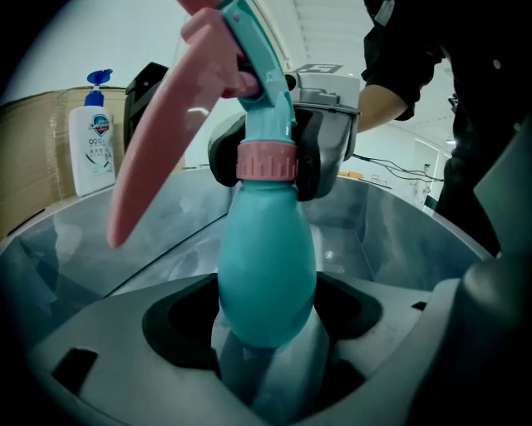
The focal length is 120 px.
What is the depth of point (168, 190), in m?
0.18
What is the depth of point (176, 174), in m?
0.19
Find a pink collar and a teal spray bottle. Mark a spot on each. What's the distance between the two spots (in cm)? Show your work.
Pink collar: pixel (266, 161), depth ≈ 4.0 cm
Teal spray bottle: pixel (266, 274), depth ≈ 4.3 cm
Gap in the image plane ≈ 4.0 cm
Depth gap = 4.3 - 4.0 = 0.3 cm
Straight-line distance = sqrt(gap in the image plane^2 + depth gap^2) = sqrt(4.0^2 + 0.3^2) = 4.0 cm
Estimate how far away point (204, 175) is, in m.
0.25
